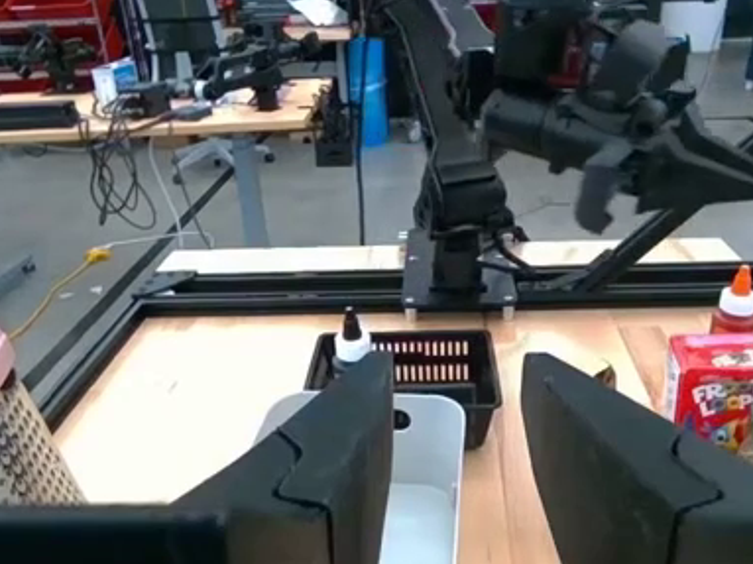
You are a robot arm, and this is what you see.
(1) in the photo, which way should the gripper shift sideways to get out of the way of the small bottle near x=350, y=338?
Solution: right
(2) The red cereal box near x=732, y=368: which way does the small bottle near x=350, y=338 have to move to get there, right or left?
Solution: right
